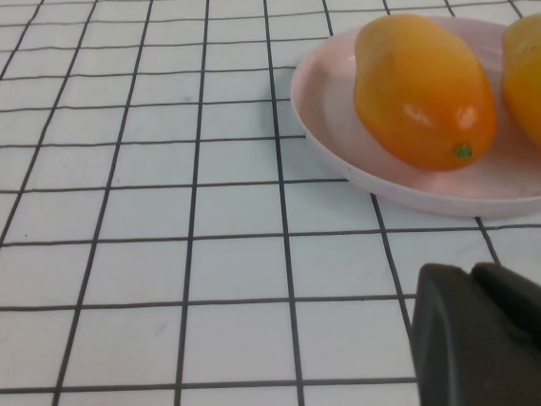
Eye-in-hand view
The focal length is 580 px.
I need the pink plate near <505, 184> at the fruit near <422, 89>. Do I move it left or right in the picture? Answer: left
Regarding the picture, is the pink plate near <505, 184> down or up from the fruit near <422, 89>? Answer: down
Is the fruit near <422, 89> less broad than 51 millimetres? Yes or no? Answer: No.
